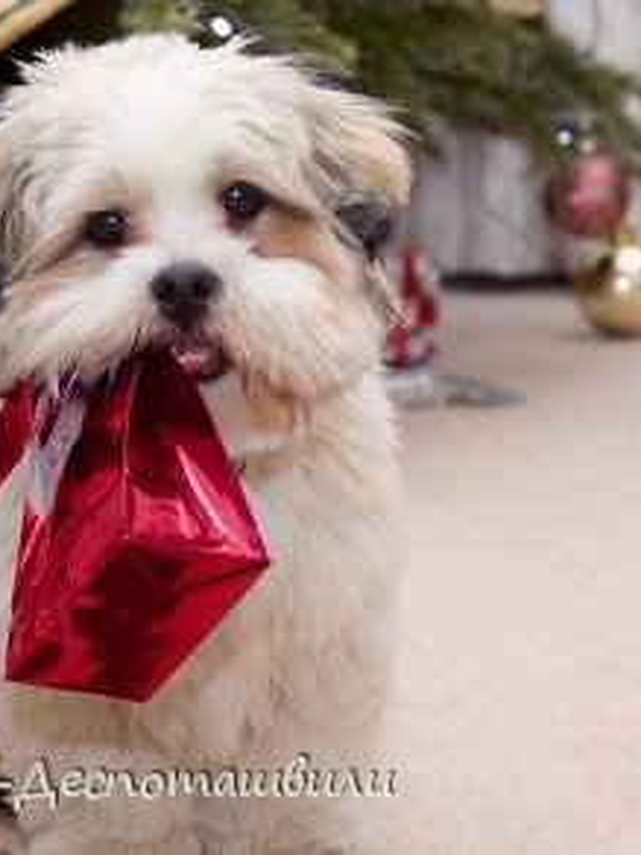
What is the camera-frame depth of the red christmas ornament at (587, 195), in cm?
352.5
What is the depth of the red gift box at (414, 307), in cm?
320.3
